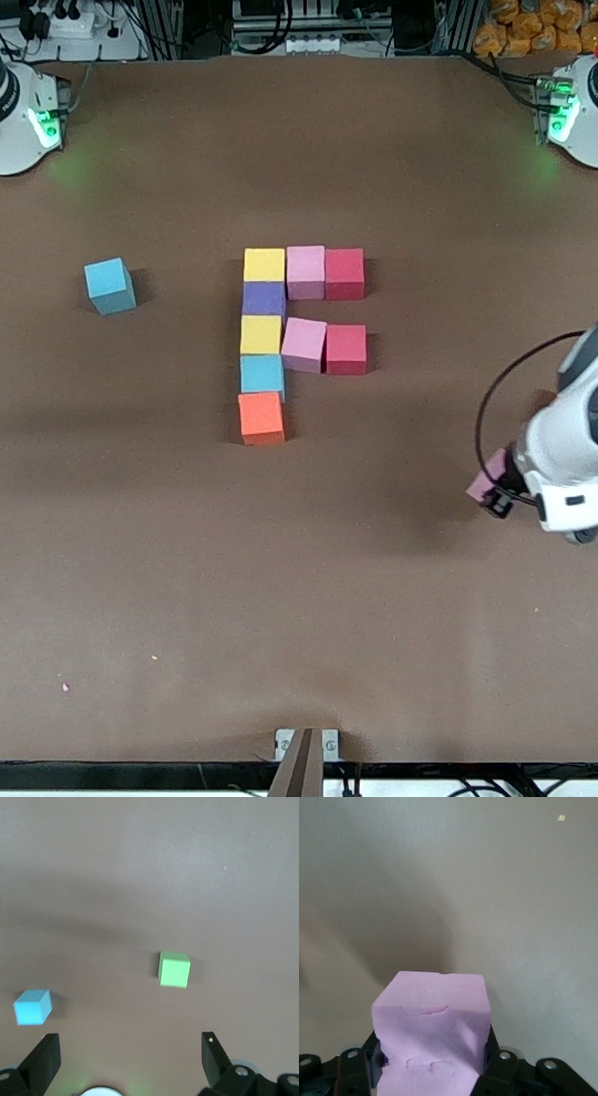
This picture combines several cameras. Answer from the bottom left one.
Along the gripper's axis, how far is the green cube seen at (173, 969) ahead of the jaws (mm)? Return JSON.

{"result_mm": 354}

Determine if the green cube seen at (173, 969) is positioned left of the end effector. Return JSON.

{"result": false}

